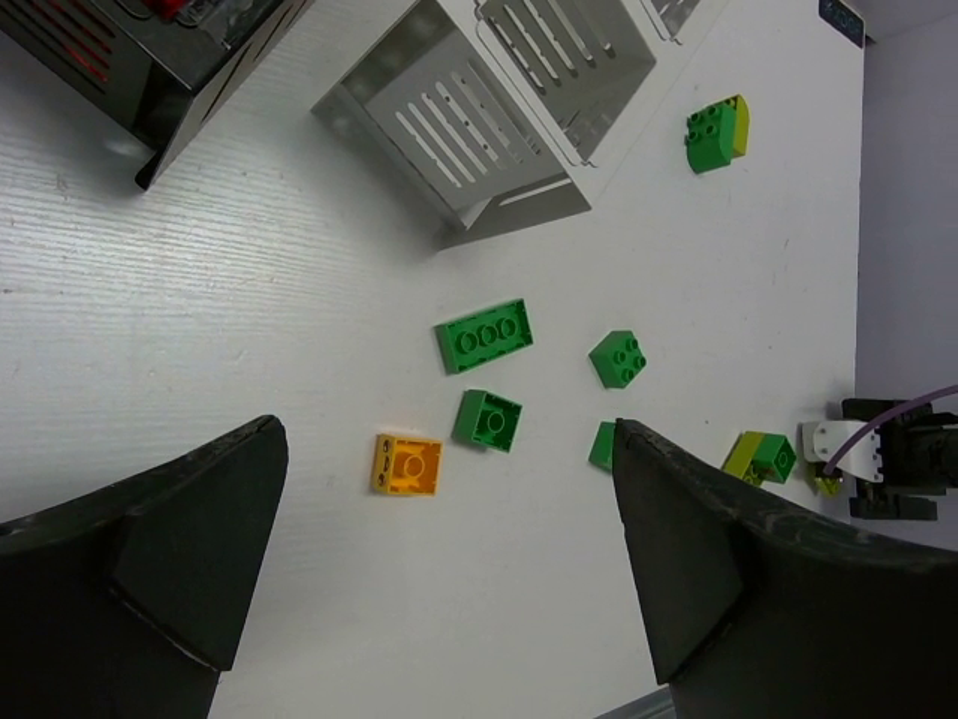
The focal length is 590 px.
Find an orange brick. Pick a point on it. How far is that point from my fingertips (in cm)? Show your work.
Where the fingertips would meet: pixel (446, 431), depth: about 14.9 cm
Orange brick: pixel (407, 465), depth: about 34.2 cm
Ahead = object depth - fingertip depth = 34.2 - 14.9 = 19.3 cm
Right of the fingertips: about -3.0 cm
Down from the fingertips: about 4.1 cm
Total distance = sqrt(ahead^2 + right^2 + down^2) = sqrt(19.3^2 + (-3.0)^2 + 4.1^2) = 20.0 cm
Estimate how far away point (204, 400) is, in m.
0.29
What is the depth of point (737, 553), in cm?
7.9
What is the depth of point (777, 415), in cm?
59.5
